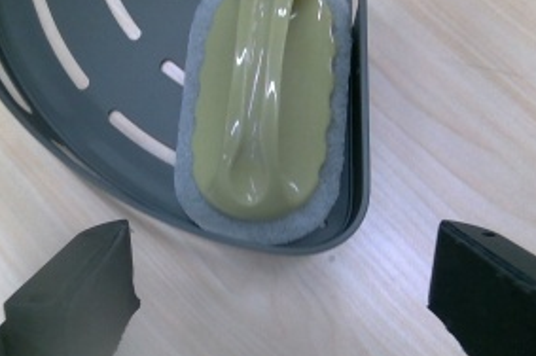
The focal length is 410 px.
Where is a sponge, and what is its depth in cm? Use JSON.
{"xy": [275, 224], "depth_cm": 18.5}
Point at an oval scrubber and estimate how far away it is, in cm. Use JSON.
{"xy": [268, 67], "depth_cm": 17.5}
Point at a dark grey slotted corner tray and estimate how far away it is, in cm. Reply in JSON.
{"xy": [129, 89], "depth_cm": 22.9}
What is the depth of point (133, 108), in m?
0.23
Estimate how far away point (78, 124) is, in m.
0.23
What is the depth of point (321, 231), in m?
0.20
